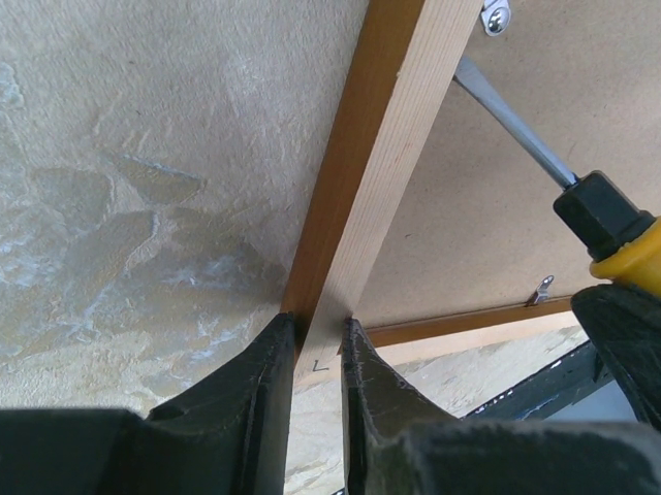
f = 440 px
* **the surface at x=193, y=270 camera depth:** 13 centimetres
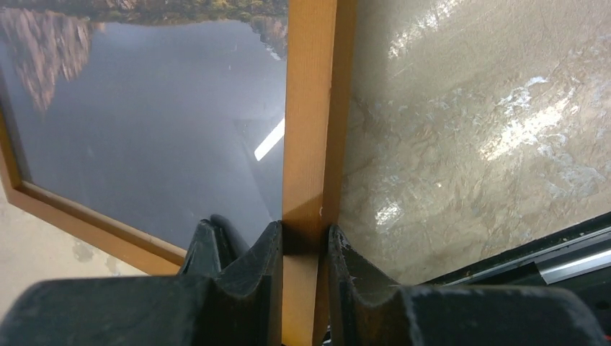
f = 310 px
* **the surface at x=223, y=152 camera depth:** 17 centimetres
